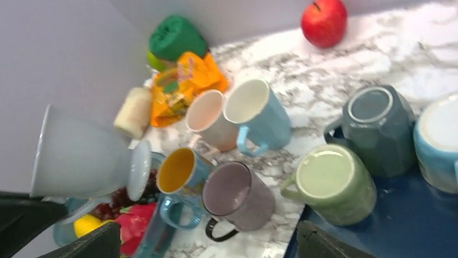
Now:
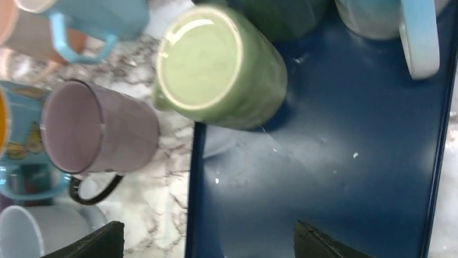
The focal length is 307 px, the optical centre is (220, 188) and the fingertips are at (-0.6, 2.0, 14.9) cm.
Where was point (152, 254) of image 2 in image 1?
out of view
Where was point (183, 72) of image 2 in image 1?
[313, 174]
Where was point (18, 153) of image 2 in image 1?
[185, 193]
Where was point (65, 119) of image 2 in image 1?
[220, 183]
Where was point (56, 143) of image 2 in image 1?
[210, 194]
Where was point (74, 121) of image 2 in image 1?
[225, 186]
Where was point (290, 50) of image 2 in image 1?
[382, 183]
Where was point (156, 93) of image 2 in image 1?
[289, 183]
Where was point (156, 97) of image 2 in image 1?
[285, 186]
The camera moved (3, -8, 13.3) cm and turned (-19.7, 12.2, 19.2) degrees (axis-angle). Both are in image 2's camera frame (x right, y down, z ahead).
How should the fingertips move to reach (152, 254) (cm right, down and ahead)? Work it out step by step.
Match in image 1: out of view, so can't triangulate
Depth by eye: about 36.6 cm
Right of the camera = (x - centre x) * depth / focal length = (152 - 220) * 36.6 / 307 = -8.1 cm
Down from the camera = (y - centre y) * depth / focal length = (254 - 188) * 36.6 / 307 = 7.9 cm
From the fingertips = (right, down, depth) - fingertips = (-8.1, 7.9, 36.6) - (-0.6, 2.0, 14.9) = (-7.5, 5.9, 21.7) cm
Between the fingers? no
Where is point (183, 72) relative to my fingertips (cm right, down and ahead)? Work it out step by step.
Match in image 1: (313, 174)
Lens distortion: small
Corrected for the turn = (313, 174) rotated by (19.7, -12.2, -19.2) degrees = (222, 45)
Shift in x = 222 - 183 = 39 px
Pixels from centre = 222 - 220 = 2 px
Depth = (focal length * move right - pixels from centre * move ahead) / shift = (307 * 3 - 2 * 13.3) / 39 = (921 - 26.6) / 39 = 894.4 / 39 = 22.9 cm
Right of the camera = (x - centre x) * depth / focal length = (183 - 220) * 22.9 / 307 = -2.8 cm
Down from the camera = (y - centre y) * depth / focal length = (72 - 188) * 22.9 / 307 = -8.7 cm
From the fingertips = (right, down, depth) - fingertips = (-2.8, -8.7, 22.9) - (-0.6, 2.0, 14.9) = (-2.2, -10.7, 8.0) cm
Between the fingers? no
